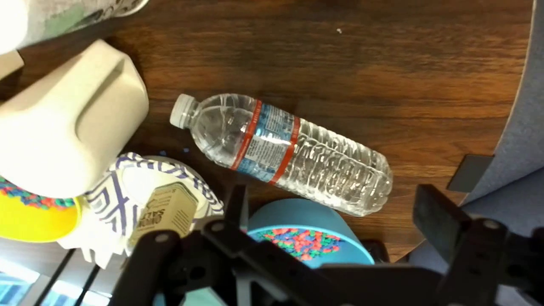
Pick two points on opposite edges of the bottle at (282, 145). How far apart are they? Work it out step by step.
Physical size ≈ 5.3 cm
Opposite edges: (269, 183), (294, 116)
Apparent size = √((294 − 269)² + (183 − 116)²) = 72 px
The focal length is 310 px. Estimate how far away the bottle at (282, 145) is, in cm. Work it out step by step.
Depth = focal length × physical size / apparent size = 310 × 5.3 / 72 = 22.8 cm
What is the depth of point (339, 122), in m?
0.292
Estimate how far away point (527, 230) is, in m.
1.064
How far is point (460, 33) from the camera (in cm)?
22.9
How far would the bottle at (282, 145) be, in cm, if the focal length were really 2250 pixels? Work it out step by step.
Depth = focal length × physical size / apparent size = 2250 × 5.3 / 72 = 165.6 cm
